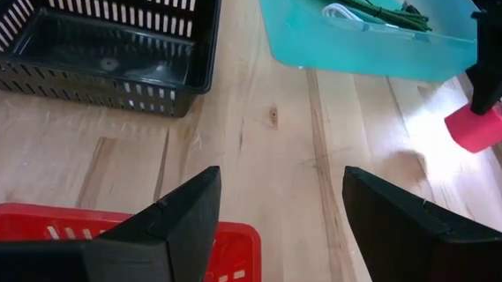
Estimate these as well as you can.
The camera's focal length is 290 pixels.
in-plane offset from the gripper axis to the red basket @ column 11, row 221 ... 11.2 cm left, 2.0 cm down
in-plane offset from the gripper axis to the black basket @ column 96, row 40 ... 14.8 cm left, 4.5 cm up
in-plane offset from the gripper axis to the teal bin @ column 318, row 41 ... 4.3 cm right, 4.1 cm up
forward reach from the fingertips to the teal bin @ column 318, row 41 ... 18.4 cm
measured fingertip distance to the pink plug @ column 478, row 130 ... 21.5 cm
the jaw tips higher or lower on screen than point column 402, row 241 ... higher
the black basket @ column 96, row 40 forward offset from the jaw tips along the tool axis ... 15.5 cm
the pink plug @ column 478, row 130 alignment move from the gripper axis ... 17.2 cm right, 2.6 cm down
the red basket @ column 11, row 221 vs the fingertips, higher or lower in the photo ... lower
